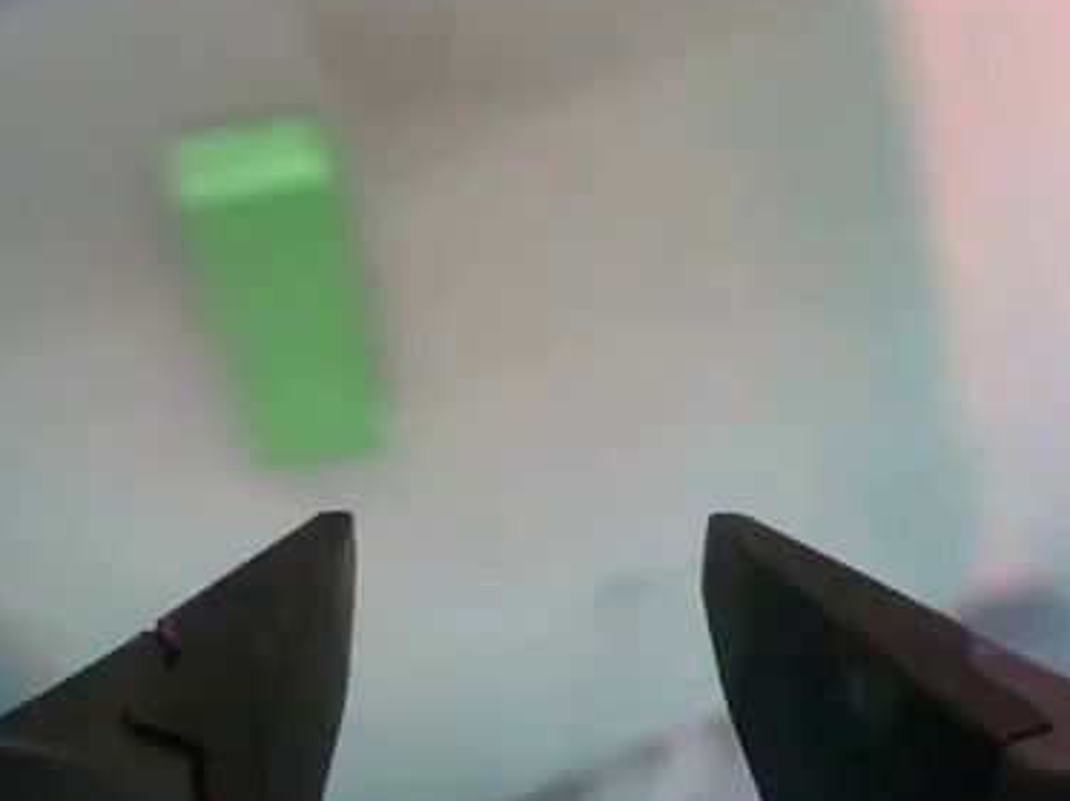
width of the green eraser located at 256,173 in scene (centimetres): 2.4
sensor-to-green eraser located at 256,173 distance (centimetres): 12.7
